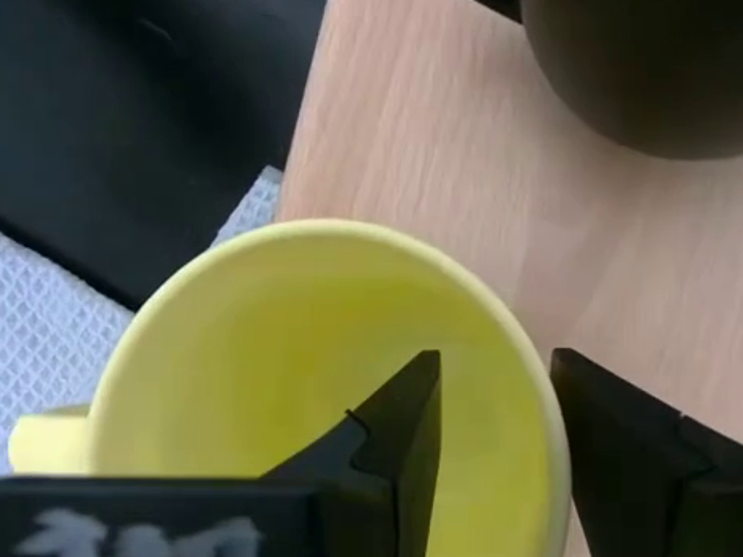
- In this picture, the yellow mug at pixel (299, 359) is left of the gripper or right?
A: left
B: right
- A: left
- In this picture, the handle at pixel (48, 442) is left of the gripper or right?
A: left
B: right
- A: left
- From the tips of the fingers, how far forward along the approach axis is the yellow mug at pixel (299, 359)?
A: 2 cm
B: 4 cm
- A: 2 cm
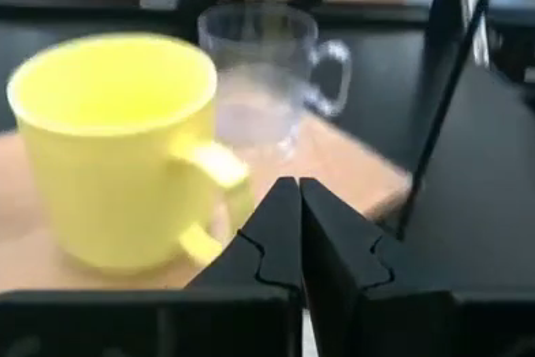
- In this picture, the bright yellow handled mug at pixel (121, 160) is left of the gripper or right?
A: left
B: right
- A: left
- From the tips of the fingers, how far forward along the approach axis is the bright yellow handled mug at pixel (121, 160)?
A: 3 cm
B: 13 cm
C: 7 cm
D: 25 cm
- C: 7 cm
